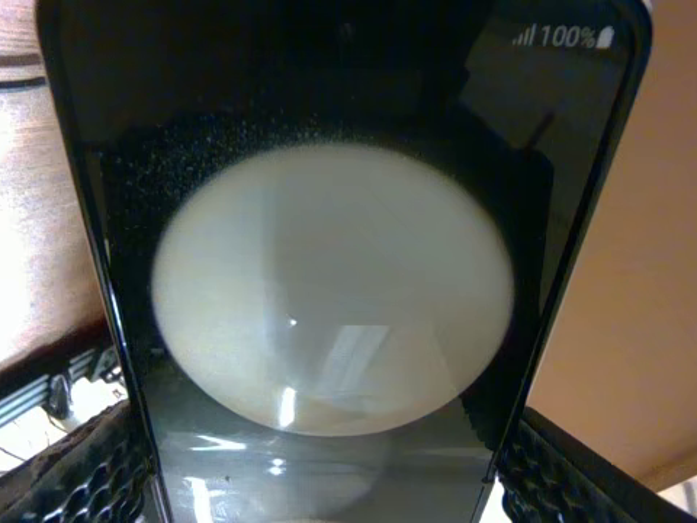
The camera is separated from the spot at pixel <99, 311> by 43.9 centimetres.
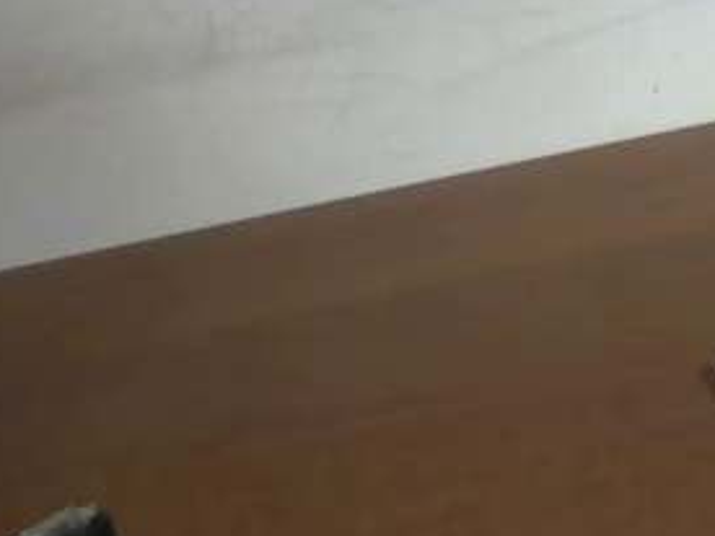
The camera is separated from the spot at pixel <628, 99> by 58.5 centimetres.
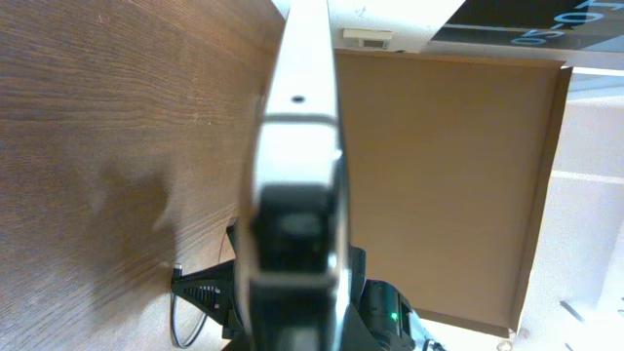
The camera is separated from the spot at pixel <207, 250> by 48.4 centimetres.
